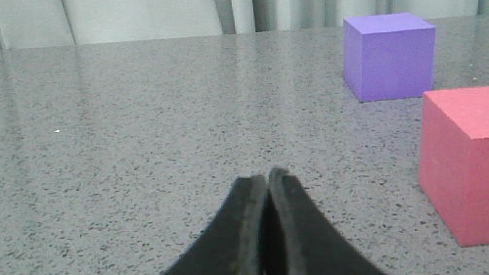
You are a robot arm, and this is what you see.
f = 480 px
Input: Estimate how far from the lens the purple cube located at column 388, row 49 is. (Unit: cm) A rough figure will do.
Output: ~39 centimetres
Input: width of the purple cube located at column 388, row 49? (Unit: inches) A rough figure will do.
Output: ~3 inches
